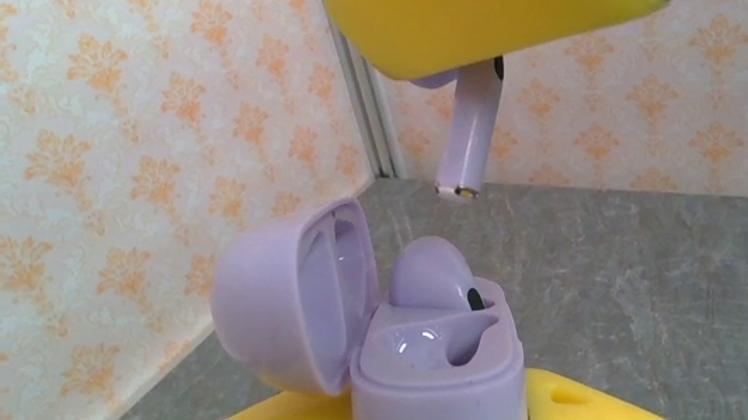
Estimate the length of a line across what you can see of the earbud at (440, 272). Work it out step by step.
Physical span ~ 1.2 cm
Opposite edges: (393, 270), (471, 274)
Apparent span = sqrt((471 - 393)**2 + (274 - 270)**2) = 78 px
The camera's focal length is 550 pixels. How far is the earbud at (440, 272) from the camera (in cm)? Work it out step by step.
Depth = focal length * physical span / apparent span = 550 * 1.2 / 78 = 8.5 cm
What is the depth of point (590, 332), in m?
0.48
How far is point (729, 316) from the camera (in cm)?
46.2
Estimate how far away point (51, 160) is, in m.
0.48
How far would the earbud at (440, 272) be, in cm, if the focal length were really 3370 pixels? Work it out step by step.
Depth = focal length * physical span / apparent span = 3370 * 1.2 / 78 = 51.8 cm
